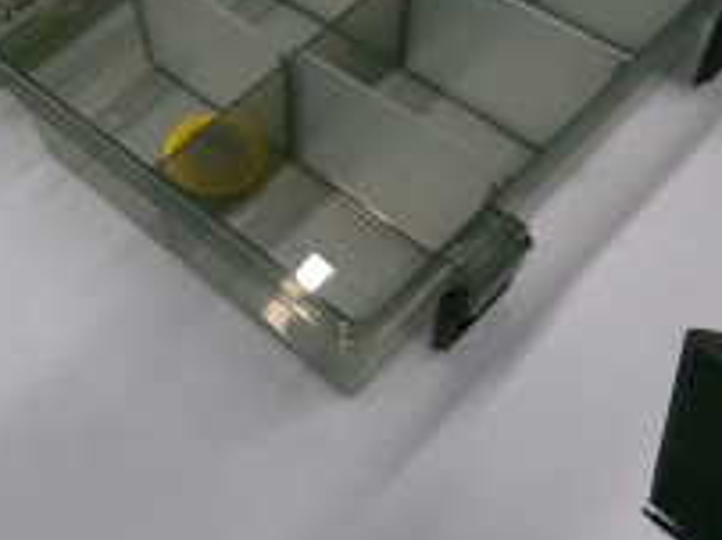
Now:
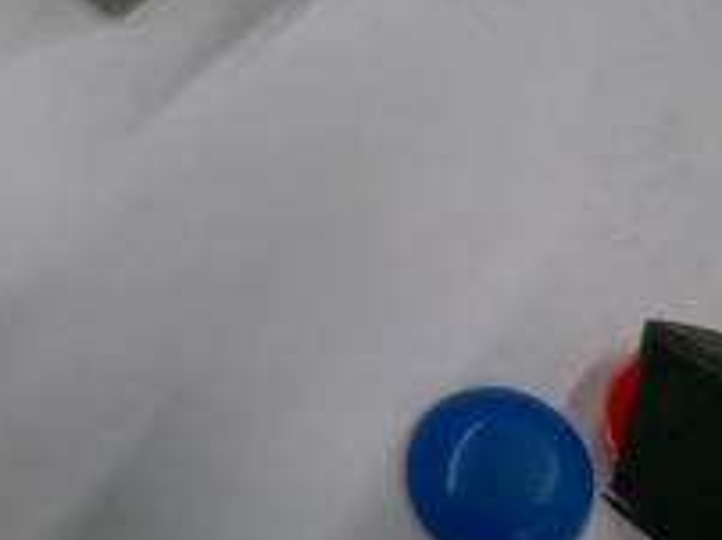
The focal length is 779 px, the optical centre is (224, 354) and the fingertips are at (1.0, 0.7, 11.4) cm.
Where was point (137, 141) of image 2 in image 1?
[377, 505]
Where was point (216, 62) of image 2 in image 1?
[434, 432]
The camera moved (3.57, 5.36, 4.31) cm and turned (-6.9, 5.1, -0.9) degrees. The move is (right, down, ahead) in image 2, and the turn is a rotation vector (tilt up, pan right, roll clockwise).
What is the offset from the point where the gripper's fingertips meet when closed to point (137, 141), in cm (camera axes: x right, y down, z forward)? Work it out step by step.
In image 1: (377, 505)
Lens distortion: small
Without the rotation = (377, 505) rotated by (6.9, -5.1, 0.9) degrees = (303, 410)
Disparity in y = 410 - 141 = 269 px
Pixels from centre = 410 - 354 = 56 px
Depth = (focal length × move down - pixels from centre × move ahead) / disparity = (779 × 5.36 - 56 × 4.31) / 269 = (4175.44 - 241.36) / 269 = 3934.08 / 269 = 14.6 cm
Right of the camera = (x - centre x) × depth / focal length = (137 - 224) × 14.6 / 779 = -1.6 cm
Down from the camera = (y - centre y) × depth / focal length = (141 - 354) × 14.6 / 779 = -4.0 cm
Offset = (right, down, depth) - fingertips = (-1.6, -4.0, 14.6) - (1.0, 0.7, 11.4) = (-2.6, -4.7, 3.2) cm
Would the fingertips close on that exact spot? no
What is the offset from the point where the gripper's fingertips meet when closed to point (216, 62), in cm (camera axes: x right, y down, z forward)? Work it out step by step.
In image 1: (434, 432)
Lens distortion: small
Without the rotation = (434, 432) rotated by (6.9, -5.1, 0.9) degrees = (360, 340)
Disparity in y = 340 - 62 = 278 px
Pixels from centre = 340 - 354 = -14 px
Depth = (focal length × move down - pixels from centre × move ahead) / disparity = (779 × 5.36 - (-14) × 4.31) / 278 = (4175.44 - (-60.34)) / 278 = 4235.78 / 278 = 15.2 cm
Right of the camera = (x - centre x) × depth / focal length = (216 - 224) × 15.2 / 779 = -0.2 cm
Down from the camera = (y - centre y) × depth / focal length = (62 - 354) × 15.2 / 779 = -5.7 cm
Offset = (right, down, depth) - fingertips = (-0.2, -5.7, 15.2) - (1.0, 0.7, 11.4) = (-1.2, -6.4, 3.8) cm
Would the fingertips close on that exact spot? no
